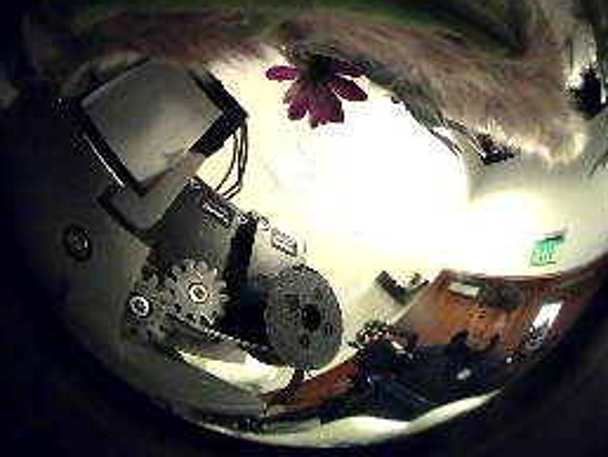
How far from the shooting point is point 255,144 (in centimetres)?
114.3

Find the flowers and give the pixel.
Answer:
(316, 90)

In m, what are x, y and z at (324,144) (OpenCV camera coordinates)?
(0.147, -0.596, 1.221)

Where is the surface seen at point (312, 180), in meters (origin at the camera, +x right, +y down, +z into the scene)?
(0.057, -0.329, 1.247)

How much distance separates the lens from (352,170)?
1287 millimetres

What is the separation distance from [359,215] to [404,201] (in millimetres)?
433

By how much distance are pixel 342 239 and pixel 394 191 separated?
566 mm

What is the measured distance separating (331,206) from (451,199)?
1.287 metres

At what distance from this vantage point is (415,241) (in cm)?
148.5

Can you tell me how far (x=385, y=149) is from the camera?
1314 millimetres

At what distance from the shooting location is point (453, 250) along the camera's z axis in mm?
1460

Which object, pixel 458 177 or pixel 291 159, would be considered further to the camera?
pixel 458 177

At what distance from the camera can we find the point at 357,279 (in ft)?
4.685

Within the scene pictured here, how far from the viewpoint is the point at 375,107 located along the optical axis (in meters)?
1.249

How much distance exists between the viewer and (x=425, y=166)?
1.415m

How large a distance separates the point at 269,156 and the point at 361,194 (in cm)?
73.2
